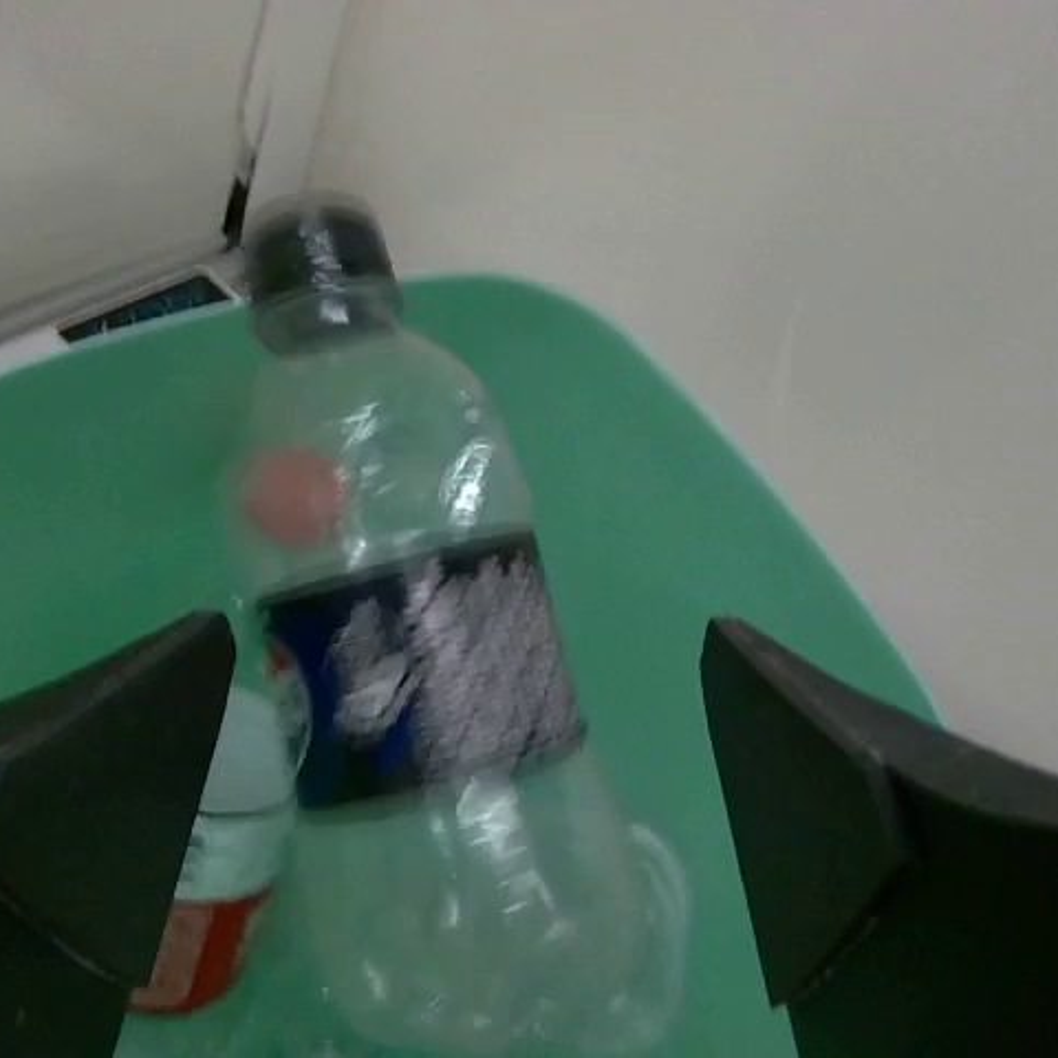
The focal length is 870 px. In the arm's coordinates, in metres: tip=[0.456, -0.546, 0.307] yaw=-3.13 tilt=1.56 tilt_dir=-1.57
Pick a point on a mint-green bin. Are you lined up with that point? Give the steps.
Mint-green bin: at (708, 519)
Spot straight below the gripper: (261, 891)
Error right in the picture ≈ 0.096 m
Error up in the picture ≈ 0.091 m
Picture right, in the arm's axes = (cos(yaw), sin(yaw)) = (cos(-3.13), sin(-3.13)) = (-1.000, -0.012)
Picture up, in the arm's axes = (-sin(yaw), cos(yaw)) = (0.012, -1.000)
Move = error right × picture right + error up × picture up = 0.096 × (-1.000, -0.012) + 0.091 × (0.012, -1.000) = (-0.095, -0.092) m
New position = tip + move = (0.456, -0.546) + (-0.095, -0.092) = (0.361, -0.638) m
Length of the move = √((-0.095)² + (-0.092)²) = 0.132 m
Lined up (within 0.02 m)? 0.132 ≥ 0.02, so no
